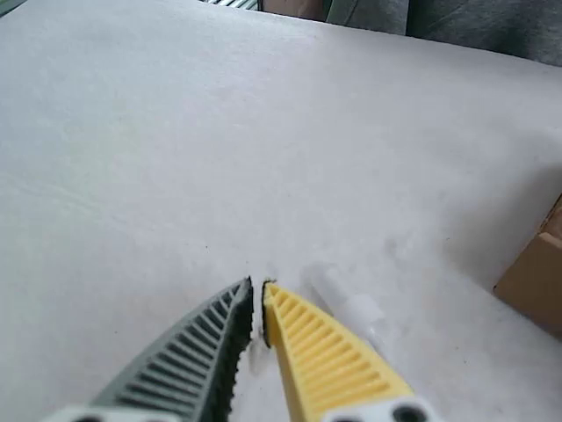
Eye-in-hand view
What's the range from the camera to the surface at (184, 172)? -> Roughly 24.1cm.
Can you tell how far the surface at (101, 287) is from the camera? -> Roughly 19.4cm.
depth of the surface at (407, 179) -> Roughly 24.7cm.
